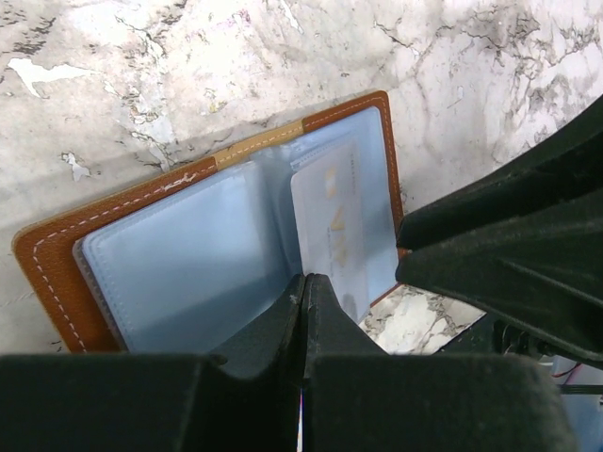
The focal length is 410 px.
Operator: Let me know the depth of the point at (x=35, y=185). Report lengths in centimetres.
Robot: I'd say 11.7 cm.
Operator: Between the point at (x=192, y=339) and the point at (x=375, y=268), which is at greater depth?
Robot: Farther: the point at (x=375, y=268)
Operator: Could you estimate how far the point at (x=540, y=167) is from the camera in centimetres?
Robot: Close to 14.5 cm.
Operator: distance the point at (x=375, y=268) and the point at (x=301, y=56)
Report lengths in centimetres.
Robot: ~9.7 cm
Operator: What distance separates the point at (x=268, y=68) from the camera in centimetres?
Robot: The point at (x=268, y=68) sits about 15.7 cm away.
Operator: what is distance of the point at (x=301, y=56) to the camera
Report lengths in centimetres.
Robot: Depth: 16.5 cm.
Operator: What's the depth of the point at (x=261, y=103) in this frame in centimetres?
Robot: Approximately 15.7 cm.
